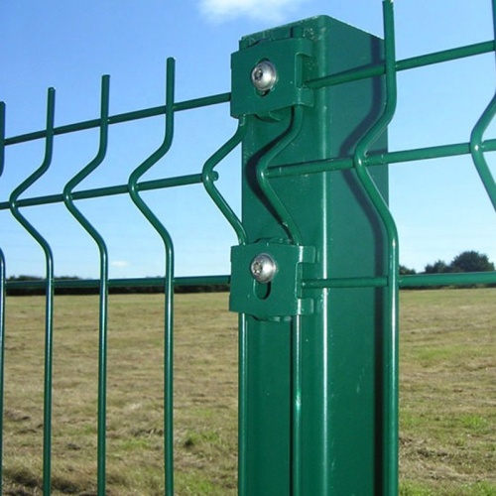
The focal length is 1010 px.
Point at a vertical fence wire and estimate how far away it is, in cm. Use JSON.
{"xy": [48, 288], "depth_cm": 69.9}
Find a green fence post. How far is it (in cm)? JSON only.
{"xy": [310, 267], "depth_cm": 53.3}
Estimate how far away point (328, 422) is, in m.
0.532
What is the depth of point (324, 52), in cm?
55.1
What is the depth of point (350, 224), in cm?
55.2
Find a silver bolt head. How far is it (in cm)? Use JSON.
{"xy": [263, 268], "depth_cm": 53.1}
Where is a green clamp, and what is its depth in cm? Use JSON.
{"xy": [269, 280], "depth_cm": 53.1}
